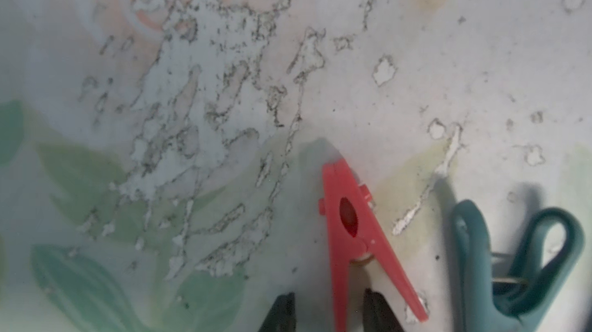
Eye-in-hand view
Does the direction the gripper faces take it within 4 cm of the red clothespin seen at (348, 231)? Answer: yes
